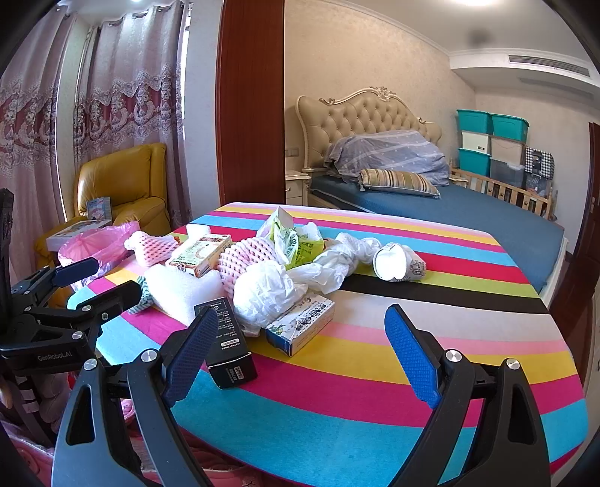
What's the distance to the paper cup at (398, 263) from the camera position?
28.2 centimeters.
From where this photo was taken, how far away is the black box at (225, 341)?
17.6 centimeters.
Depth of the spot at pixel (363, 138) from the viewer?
171.5 centimeters.
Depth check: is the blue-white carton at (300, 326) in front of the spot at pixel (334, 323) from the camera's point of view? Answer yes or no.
Yes.
